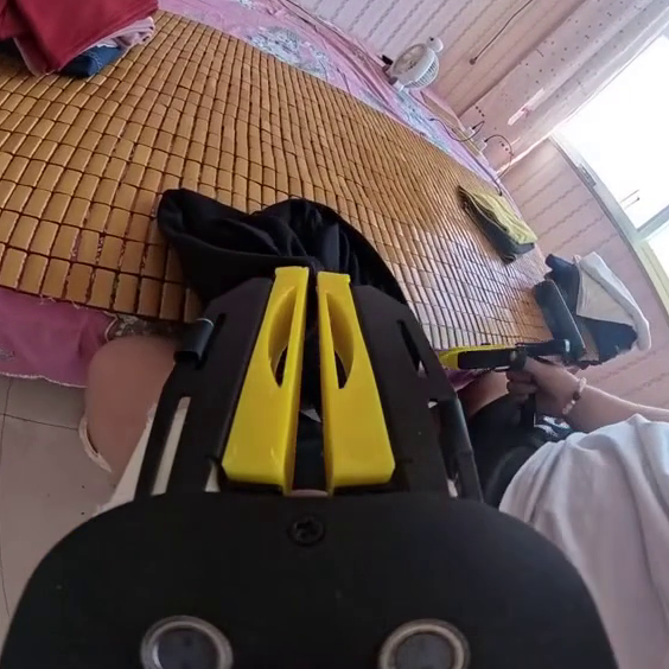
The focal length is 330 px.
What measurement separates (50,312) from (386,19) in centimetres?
208.0

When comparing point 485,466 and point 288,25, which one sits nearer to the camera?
point 485,466

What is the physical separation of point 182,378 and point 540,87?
7.960ft

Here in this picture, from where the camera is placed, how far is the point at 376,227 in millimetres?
557

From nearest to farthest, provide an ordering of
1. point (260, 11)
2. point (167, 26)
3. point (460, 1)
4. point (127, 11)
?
point (127, 11) < point (167, 26) < point (260, 11) < point (460, 1)

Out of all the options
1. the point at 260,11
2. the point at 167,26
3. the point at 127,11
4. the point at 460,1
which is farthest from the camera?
the point at 460,1

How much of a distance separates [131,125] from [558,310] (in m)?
1.119

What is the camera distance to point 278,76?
626 millimetres

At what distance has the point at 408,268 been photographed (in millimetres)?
559

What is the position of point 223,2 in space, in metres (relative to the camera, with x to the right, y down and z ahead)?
(-0.360, -1.051, 0.683)

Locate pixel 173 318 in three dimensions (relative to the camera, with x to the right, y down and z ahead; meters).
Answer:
(-0.152, -0.011, 0.295)

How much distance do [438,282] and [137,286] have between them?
1.628 feet

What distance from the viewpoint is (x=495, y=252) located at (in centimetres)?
86.2

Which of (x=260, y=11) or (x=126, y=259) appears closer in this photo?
(x=126, y=259)

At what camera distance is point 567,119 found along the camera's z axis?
1.401 metres

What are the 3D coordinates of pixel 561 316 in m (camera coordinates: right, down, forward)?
(0.677, -0.027, 0.870)

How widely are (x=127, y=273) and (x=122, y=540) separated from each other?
0.960 feet

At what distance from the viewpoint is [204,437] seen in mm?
69

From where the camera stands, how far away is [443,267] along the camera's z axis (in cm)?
63.7

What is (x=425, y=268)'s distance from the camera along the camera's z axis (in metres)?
0.593

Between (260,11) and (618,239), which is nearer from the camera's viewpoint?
(260,11)

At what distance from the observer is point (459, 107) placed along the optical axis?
188.2cm

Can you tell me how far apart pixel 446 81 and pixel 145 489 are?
2473mm
